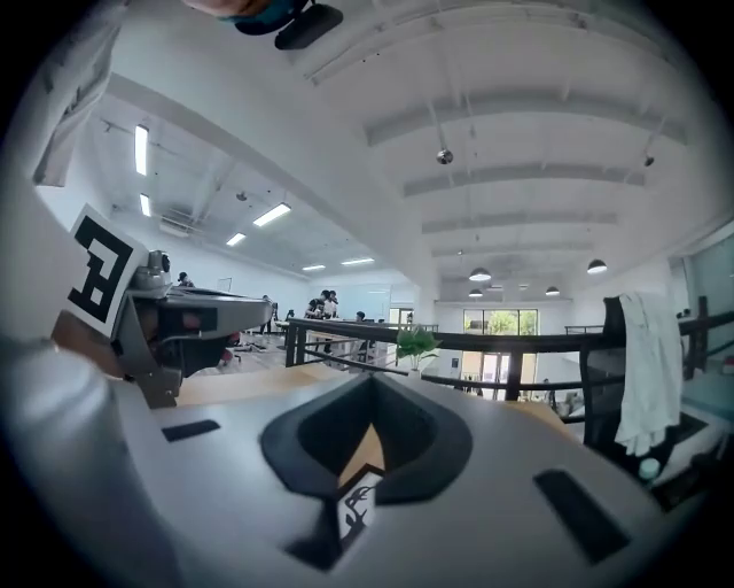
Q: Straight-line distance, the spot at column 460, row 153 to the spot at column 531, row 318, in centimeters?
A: About 545.4 centimeters.
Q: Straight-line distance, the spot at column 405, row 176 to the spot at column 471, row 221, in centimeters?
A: About 214.3 centimeters.
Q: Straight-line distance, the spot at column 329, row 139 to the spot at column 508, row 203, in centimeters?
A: About 378.7 centimeters.
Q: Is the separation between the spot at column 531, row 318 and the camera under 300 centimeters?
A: Nope.
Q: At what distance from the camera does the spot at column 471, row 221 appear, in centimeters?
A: About 385.3 centimeters.
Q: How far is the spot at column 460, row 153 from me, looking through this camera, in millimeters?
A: About 2208 millimeters.
